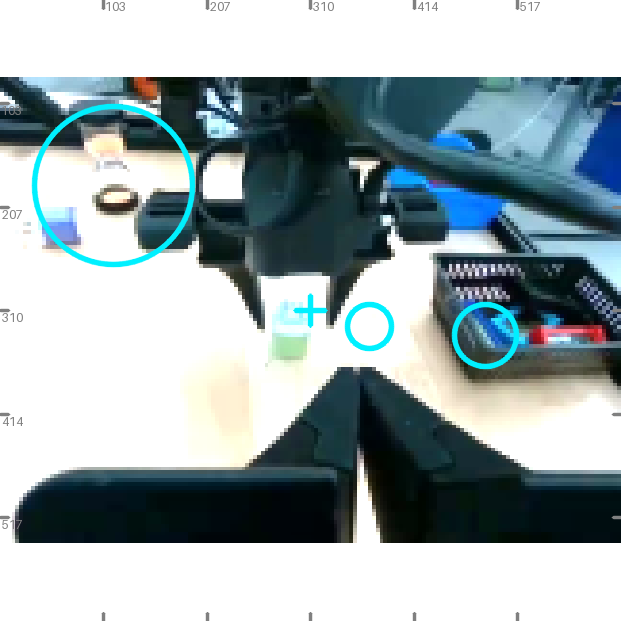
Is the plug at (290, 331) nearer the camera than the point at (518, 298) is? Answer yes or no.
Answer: Yes
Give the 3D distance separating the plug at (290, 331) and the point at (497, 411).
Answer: Around 16.5 centimeters
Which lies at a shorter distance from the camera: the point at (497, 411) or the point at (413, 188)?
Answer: The point at (413, 188)
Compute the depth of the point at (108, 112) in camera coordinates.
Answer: Around 37.9 centimeters
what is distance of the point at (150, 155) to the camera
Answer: Around 54.0 centimeters
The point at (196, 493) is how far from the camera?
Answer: Around 3.5 centimeters
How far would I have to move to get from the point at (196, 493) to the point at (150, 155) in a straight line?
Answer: Around 58.3 centimeters
